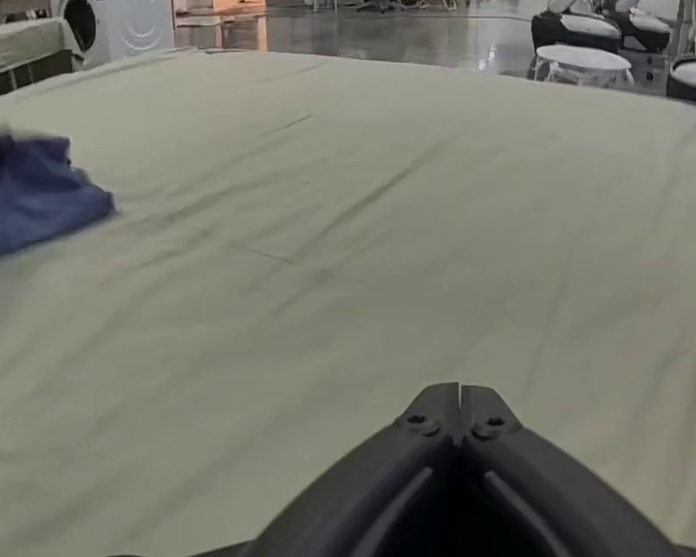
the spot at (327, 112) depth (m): 0.744
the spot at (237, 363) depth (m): 0.317
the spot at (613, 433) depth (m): 0.247
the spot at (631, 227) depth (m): 0.424
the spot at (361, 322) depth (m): 0.345
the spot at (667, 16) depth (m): 3.870
